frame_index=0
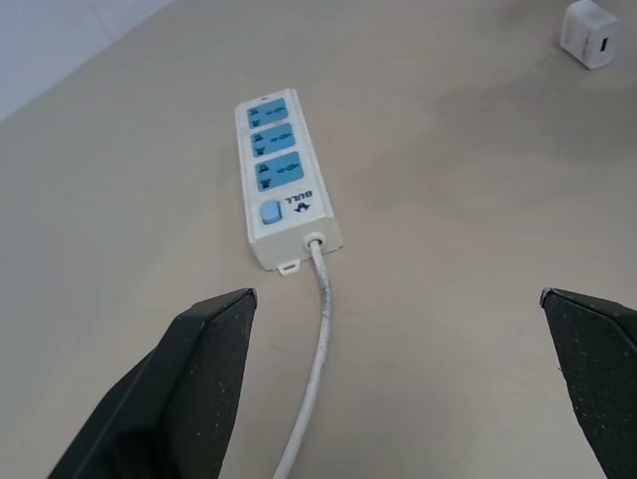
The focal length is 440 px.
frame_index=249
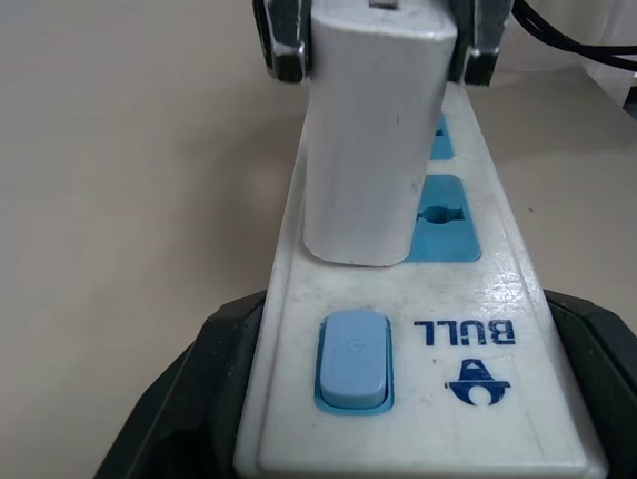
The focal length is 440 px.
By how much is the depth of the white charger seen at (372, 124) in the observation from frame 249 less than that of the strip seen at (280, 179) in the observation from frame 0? 8.6 inches.
